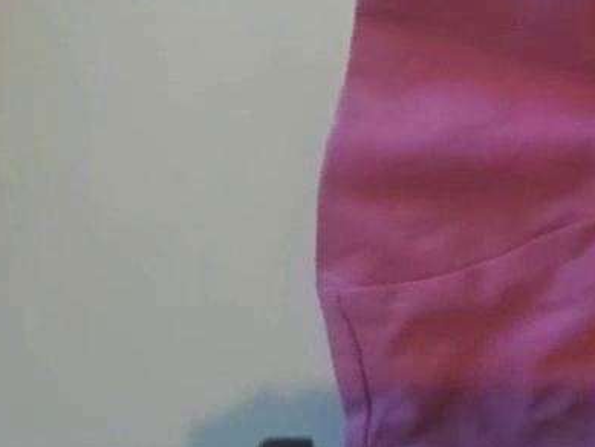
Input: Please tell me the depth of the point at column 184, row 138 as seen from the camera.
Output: 29.0 cm
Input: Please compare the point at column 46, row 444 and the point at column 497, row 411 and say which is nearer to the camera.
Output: The point at column 497, row 411
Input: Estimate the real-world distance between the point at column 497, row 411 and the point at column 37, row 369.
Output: 13.0 cm
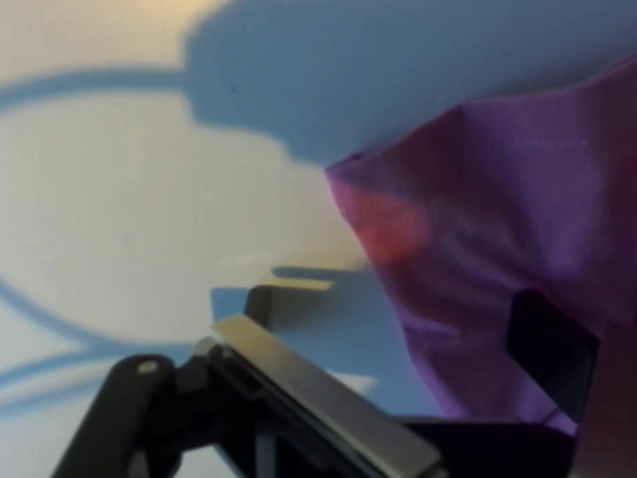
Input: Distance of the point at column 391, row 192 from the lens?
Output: 13.6 cm
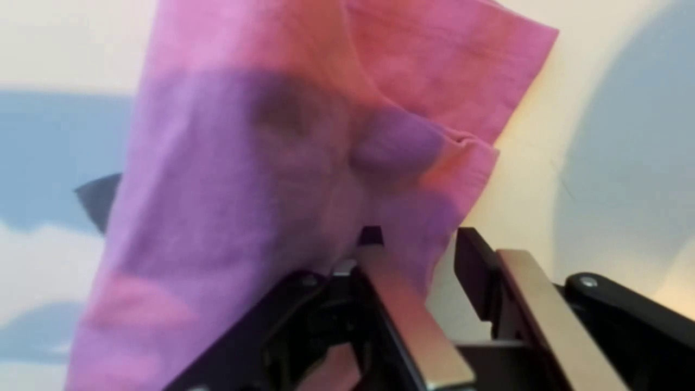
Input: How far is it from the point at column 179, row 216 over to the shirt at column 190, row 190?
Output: 0.9 cm
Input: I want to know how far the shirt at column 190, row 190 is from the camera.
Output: 11.0 cm
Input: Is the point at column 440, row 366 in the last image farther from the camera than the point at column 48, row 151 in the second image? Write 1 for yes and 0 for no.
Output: 0
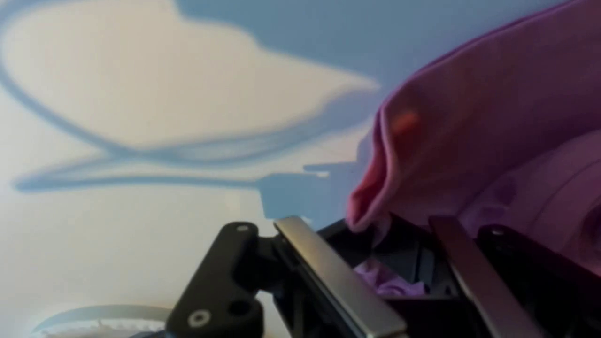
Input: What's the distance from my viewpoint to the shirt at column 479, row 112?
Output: 13.8 cm
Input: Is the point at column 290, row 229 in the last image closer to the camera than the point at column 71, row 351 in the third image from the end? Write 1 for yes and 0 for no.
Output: 1
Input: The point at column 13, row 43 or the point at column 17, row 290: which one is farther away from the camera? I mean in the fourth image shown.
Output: The point at column 17, row 290
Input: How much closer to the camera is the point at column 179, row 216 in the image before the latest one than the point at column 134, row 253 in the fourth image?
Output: 10.0 cm
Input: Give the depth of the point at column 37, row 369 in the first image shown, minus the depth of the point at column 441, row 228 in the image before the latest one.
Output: 15.1 cm
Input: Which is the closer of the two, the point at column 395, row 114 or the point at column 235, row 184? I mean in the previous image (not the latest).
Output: The point at column 235, row 184
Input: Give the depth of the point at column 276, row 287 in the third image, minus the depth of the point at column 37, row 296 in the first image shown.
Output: -20.1 cm
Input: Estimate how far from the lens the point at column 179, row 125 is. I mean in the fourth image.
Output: 15.1 cm
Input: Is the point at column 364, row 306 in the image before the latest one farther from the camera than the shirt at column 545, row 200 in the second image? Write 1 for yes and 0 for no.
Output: 0
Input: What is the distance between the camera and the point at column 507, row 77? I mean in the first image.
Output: 25.6 cm
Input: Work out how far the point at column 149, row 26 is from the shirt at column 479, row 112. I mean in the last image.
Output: 12.9 cm
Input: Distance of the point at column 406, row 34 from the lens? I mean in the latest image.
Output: 12.2 cm
